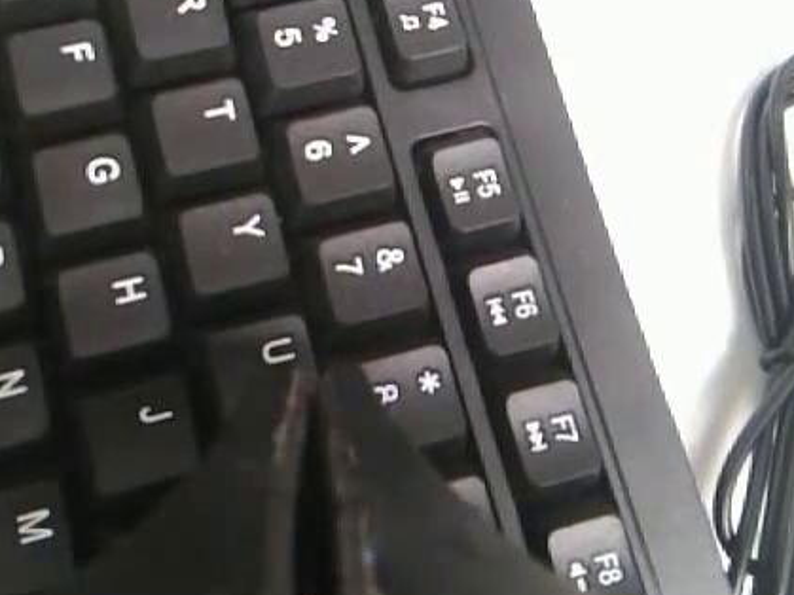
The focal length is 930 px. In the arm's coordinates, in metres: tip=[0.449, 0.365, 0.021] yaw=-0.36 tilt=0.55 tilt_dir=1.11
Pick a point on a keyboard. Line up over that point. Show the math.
Keyboard: at (105, 112)
Where the gripper would land: (303, 478)
Offset right in the picture ≈ -0.031 m
Offset up in the picture ≈ 0.052 m
Picture right, in the arm's axes = (cos(yaw), sin(yaw)) = (cos(-0.36), sin(-0.36)) = (0.936, -0.352)
Picture up, in the arm's axes = (-sin(yaw), cos(yaw)) = (0.352, 0.936)
Move = offset right × picture right + offset up × picture up = -0.031 × (0.936, -0.352) + 0.052 × (0.352, 0.936) = (-0.011, 0.060) m
New position = tip + move = (0.449, 0.365) + (-0.011, 0.060) = (0.438, 0.425) m
Length of the move = √((-0.011)² + 0.060²) = 0.061 m
Lined up to begin with (within 0.02 m)? 0.061 ≥ 0.02, so no
